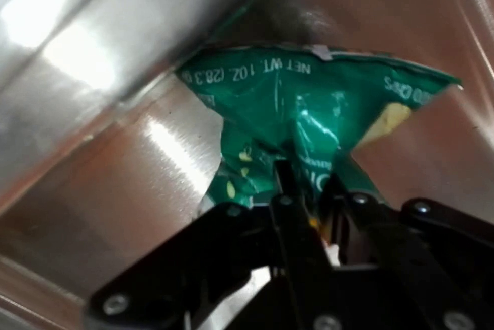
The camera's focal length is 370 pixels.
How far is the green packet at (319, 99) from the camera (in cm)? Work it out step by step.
Physical size ≈ 5.5 cm
Opposite edges: (316, 46), (324, 184)
Apparent size = √((324 - 316)² + (184 - 46)²) = 138 px
Distance from the camera = focal length × physical size / apparent size = 370 × 5.5 / 138 = 14.7 cm
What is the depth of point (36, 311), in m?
0.271
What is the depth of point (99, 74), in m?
0.092
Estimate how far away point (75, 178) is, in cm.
24.3
